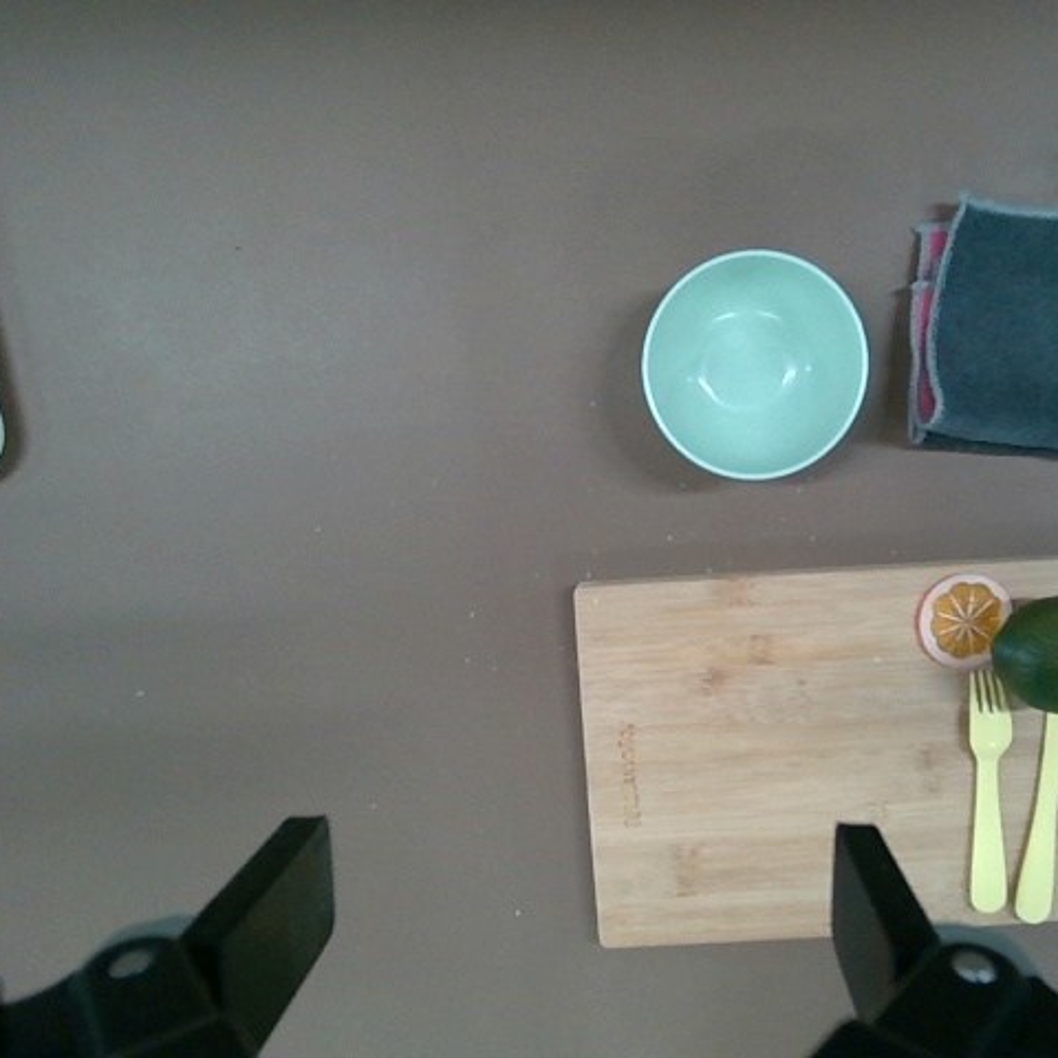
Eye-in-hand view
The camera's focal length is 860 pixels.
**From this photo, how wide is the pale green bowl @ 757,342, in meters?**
0.12 m

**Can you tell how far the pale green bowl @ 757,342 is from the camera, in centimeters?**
49 cm

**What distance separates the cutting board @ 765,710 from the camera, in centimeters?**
52 cm

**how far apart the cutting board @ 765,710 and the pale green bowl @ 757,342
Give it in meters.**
0.22 m

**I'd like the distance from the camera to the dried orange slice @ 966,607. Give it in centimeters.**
51 cm

